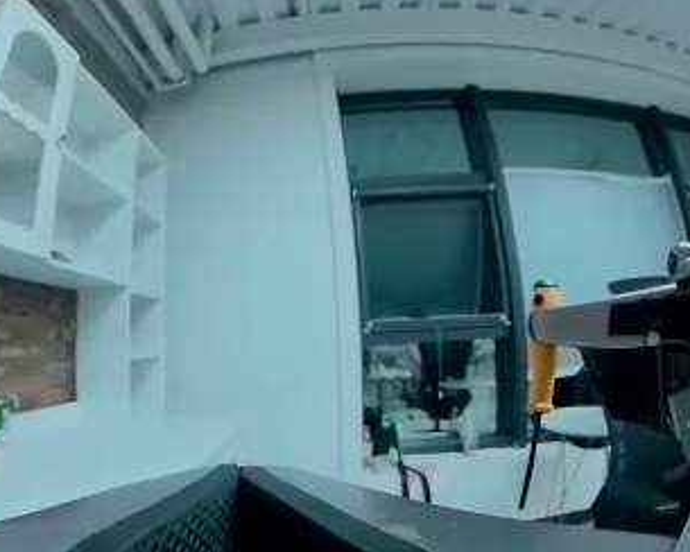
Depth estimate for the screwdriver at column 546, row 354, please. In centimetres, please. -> About 24.5cm.
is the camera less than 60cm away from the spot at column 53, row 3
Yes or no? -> No.
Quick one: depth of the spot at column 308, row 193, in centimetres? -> About 174.5cm.
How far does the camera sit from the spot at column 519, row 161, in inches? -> About 88.6in.
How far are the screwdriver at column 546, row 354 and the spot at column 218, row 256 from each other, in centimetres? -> About 158.6cm.
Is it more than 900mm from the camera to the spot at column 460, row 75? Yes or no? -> Yes.
